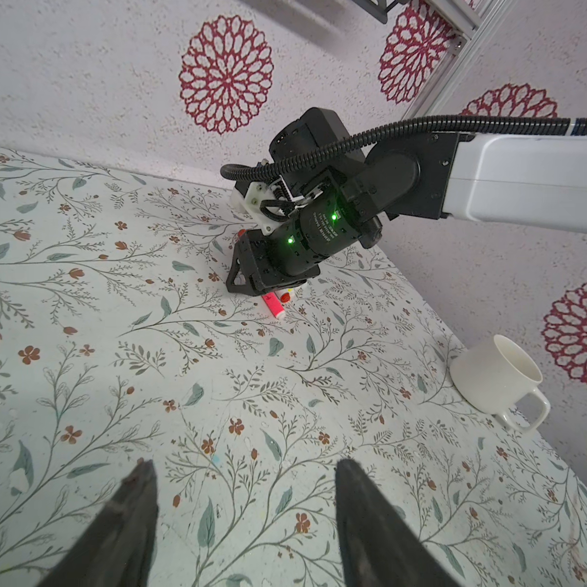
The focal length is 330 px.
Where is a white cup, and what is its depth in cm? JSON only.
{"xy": [494, 373], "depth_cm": 48.8}
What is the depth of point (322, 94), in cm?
64.7
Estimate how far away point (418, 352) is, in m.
0.557
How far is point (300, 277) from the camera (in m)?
0.392
